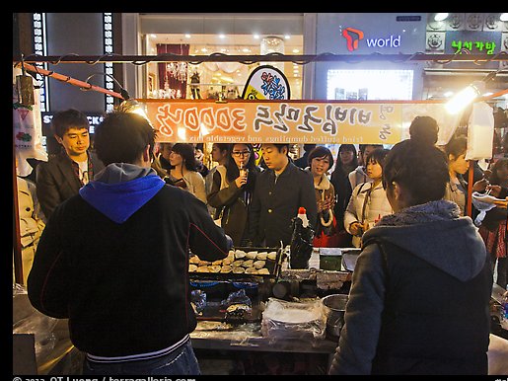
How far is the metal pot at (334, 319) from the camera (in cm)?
250.2
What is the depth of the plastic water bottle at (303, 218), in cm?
338.3
